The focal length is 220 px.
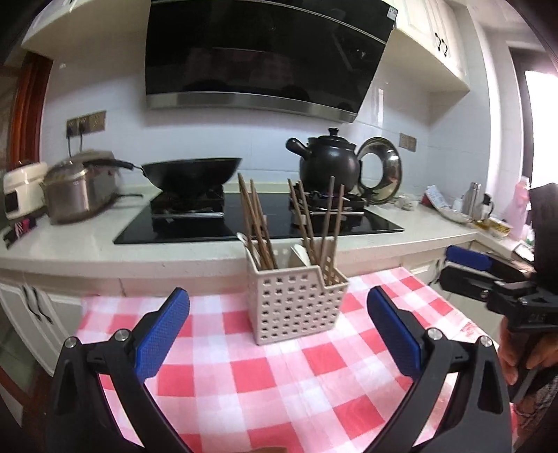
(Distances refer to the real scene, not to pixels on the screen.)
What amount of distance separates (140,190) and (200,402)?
0.879m

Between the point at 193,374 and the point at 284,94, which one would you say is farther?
the point at 284,94

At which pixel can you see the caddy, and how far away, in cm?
(296,303), 29.3 cm

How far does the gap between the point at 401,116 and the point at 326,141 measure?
0.830m

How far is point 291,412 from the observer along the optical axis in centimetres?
19.9

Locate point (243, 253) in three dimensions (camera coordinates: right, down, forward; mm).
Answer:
(-66, 46, 403)

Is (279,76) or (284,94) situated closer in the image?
(279,76)

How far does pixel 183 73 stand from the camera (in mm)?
567

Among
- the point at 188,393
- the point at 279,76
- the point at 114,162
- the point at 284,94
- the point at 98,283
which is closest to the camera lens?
the point at 188,393

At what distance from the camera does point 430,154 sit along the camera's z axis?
115.2 cm

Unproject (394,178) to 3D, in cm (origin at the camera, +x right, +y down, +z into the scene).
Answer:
(48.8, -21.2, 79.1)

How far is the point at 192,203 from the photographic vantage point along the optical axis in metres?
0.554

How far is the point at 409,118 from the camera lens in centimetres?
105.0

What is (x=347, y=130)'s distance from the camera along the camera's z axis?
98.2 cm

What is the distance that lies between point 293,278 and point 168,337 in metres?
0.207

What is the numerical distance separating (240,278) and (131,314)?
0.784 ft

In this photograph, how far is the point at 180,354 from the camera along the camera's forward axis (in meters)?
0.269

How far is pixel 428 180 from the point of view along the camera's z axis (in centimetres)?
120.9
